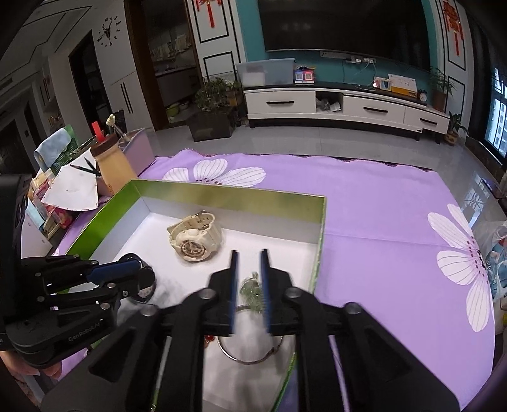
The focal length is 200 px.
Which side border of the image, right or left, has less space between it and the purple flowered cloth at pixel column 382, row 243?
right
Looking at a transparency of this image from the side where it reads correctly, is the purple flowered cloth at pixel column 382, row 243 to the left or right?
right
